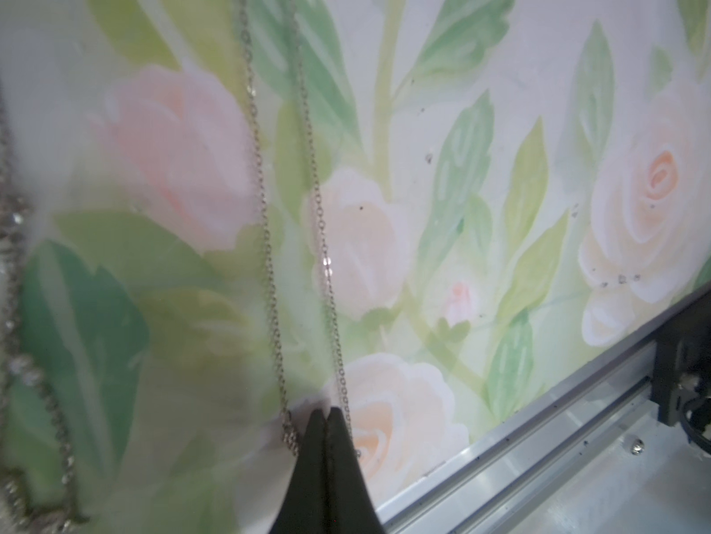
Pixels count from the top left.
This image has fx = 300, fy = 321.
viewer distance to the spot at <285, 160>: 3 in
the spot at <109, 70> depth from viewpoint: 2 in
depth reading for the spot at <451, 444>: 5 in
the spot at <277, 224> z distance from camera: 3 in
